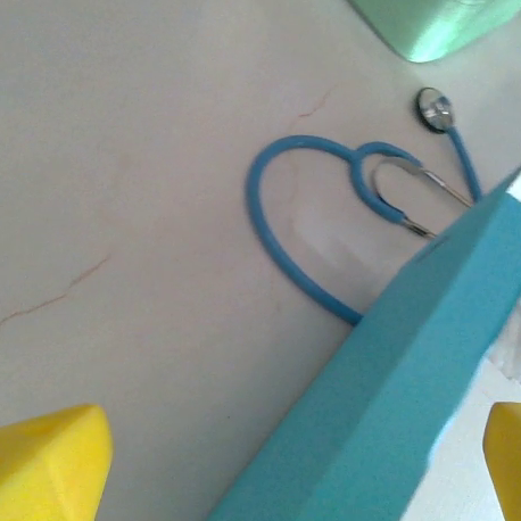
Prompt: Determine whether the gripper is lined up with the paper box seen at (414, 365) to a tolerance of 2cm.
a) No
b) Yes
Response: a) No

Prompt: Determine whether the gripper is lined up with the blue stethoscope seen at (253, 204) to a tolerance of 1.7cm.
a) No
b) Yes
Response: a) No

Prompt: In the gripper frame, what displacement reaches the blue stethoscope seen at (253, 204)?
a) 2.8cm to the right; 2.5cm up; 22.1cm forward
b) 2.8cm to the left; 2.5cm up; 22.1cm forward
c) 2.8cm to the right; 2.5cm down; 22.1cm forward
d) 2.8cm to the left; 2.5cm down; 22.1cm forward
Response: d) 2.8cm to the left; 2.5cm down; 22.1cm forward

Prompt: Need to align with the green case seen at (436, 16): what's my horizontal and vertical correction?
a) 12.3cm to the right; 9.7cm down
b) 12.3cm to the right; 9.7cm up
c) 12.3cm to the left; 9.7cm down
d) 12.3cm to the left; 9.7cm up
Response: b) 12.3cm to the right; 9.7cm up

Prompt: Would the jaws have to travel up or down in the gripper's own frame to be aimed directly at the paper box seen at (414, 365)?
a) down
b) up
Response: a) down

